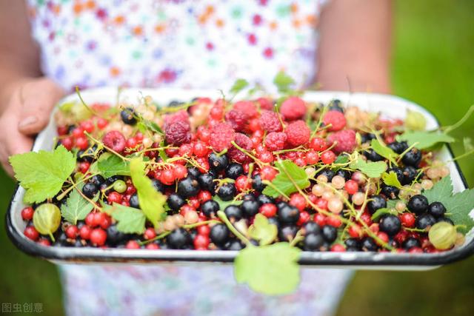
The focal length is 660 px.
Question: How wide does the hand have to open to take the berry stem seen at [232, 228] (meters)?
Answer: 0.003 m.

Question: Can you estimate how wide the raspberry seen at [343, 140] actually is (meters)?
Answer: 0.017 m.

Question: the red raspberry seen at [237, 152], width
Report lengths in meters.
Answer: 0.016 m.

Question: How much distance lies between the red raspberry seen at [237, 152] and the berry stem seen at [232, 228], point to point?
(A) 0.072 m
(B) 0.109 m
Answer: A

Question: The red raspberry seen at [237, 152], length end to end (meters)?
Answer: 0.023 m.

